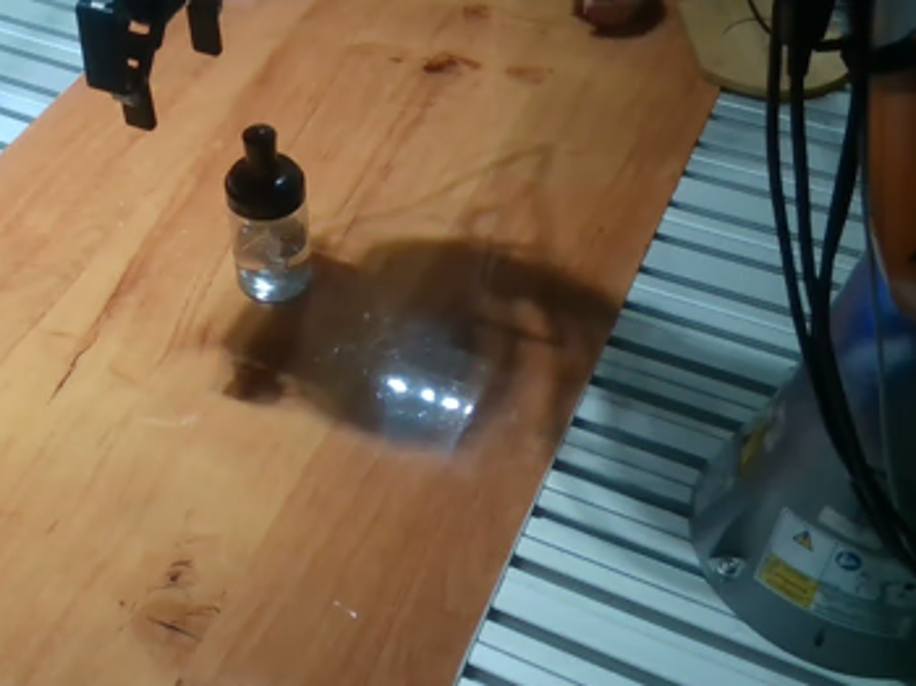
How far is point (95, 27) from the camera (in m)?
0.732
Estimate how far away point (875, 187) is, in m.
0.516
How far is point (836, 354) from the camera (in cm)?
68.3
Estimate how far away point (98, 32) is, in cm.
73.4
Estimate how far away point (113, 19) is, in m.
0.725
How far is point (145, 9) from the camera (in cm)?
75.5
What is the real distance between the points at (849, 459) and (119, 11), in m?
0.497
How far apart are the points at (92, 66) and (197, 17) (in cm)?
11.8
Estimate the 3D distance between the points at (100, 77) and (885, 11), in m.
0.459
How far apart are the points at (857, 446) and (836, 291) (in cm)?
9.2
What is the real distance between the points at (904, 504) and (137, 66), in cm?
52.3
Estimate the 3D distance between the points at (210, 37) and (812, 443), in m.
0.481
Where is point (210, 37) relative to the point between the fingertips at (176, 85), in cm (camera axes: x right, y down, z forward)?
2.2, -3.6, 1.3
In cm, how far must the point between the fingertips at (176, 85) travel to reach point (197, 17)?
5.1
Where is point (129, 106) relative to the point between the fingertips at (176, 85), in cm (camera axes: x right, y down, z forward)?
-2.4, 2.4, -5.0
